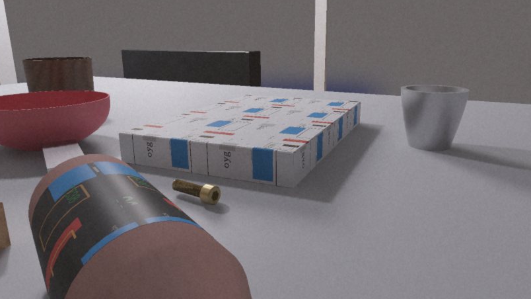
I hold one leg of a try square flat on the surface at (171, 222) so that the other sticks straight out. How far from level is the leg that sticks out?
73°
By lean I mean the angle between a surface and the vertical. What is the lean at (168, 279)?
64°
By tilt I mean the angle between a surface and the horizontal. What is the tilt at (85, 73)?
88°
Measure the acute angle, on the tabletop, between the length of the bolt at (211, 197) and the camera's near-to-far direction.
55°
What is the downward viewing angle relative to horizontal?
16°
